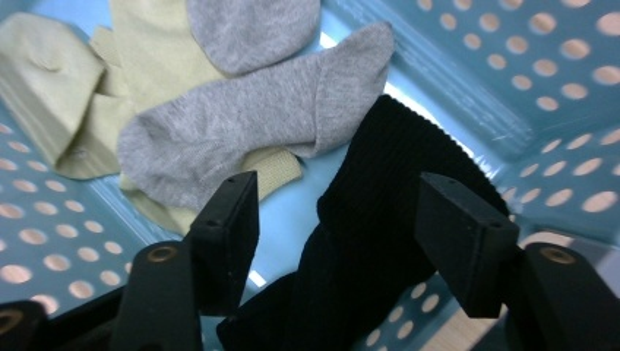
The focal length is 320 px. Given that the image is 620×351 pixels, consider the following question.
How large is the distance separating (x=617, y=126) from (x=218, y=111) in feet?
0.543

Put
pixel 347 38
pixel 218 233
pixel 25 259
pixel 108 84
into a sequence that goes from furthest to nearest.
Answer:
pixel 108 84
pixel 347 38
pixel 25 259
pixel 218 233

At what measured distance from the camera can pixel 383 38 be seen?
156 millimetres

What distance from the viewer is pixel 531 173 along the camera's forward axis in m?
0.141

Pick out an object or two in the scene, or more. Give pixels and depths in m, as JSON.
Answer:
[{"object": "black ribbed sock", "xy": [373, 182], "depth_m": 0.128}, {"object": "grey sock", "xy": [242, 132], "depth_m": 0.155}]

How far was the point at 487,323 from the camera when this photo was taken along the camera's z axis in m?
0.079

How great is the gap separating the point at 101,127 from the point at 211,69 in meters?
0.071

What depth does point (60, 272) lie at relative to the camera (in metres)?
0.124

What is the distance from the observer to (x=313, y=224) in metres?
0.170

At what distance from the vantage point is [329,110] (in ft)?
0.532

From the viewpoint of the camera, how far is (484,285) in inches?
2.77

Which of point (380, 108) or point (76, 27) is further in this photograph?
point (76, 27)

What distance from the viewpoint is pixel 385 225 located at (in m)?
0.126

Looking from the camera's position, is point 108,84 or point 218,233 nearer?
point 218,233

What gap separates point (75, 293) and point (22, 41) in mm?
157

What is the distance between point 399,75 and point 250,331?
0.499 feet

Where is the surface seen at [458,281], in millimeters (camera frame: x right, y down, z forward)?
(36, 26, 77)

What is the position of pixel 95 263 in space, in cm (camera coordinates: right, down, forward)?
(-9.5, 4.0, 14.0)
